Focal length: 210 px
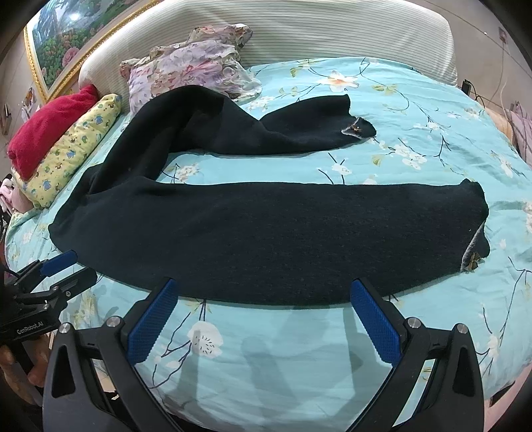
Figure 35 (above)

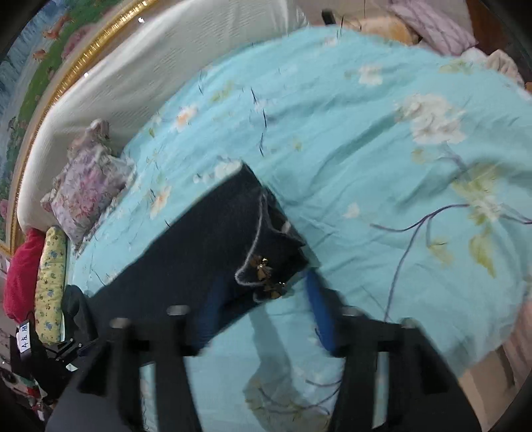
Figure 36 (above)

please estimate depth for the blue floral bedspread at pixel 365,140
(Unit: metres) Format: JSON {"value_m": 0.148}
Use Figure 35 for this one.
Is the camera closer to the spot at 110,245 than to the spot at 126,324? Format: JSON {"value": false}
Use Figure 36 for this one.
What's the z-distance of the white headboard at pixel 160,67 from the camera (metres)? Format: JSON {"value_m": 0.407}
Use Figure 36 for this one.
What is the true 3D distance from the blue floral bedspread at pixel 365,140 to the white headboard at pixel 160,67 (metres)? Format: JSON {"value_m": 0.592}
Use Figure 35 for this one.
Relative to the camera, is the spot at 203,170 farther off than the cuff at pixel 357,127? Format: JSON {"value": true}
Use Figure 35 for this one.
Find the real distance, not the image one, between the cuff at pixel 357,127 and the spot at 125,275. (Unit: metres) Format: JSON {"value_m": 0.350}
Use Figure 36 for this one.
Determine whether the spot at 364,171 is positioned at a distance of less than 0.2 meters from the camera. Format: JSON {"value": true}
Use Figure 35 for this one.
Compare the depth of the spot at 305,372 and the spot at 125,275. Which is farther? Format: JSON {"value": "spot at 125,275"}
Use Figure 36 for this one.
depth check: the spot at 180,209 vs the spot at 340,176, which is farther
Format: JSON {"value": "spot at 180,209"}
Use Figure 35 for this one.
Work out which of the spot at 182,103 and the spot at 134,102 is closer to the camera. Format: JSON {"value": "spot at 182,103"}
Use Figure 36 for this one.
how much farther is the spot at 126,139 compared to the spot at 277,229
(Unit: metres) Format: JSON {"value_m": 0.359}
